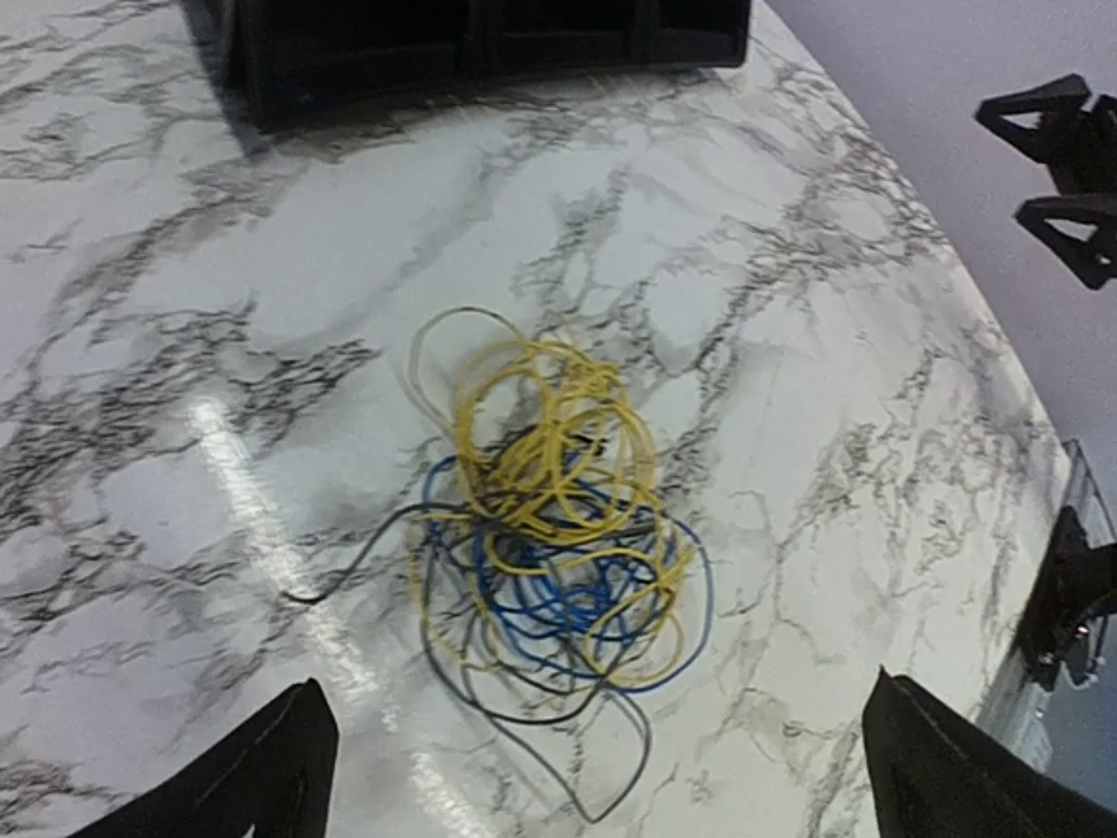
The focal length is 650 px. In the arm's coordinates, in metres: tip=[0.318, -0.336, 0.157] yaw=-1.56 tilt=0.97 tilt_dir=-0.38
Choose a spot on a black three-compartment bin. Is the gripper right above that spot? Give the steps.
Black three-compartment bin: at (339, 8)
Where the gripper would land: (405, 690)
Gap right in the image ≈ -0.089 m
Gap up in the image ≈ 0.341 m
Image right, in the arm's axes = (cos(yaw), sin(yaw)) = (cos(-1.56), sin(-1.56)) = (0.011, -1.000)
Image up, in the arm's axes = (-sin(yaw), cos(yaw)) = (1.000, 0.011)
Move = gap right * image right + gap up * image up = -0.089 * (0.011, -1.000) + 0.341 * (1.000, 0.011) = (0.340, 0.093) m
Goal = tip + move = (0.318, -0.336) + (0.340, 0.093) = (0.658, -0.243) m
Distance to move = sqrt(0.340^2 + 0.093^2) = 0.352 m
Lined up (within 0.02 m)? 0.352 >= 0.02, so no
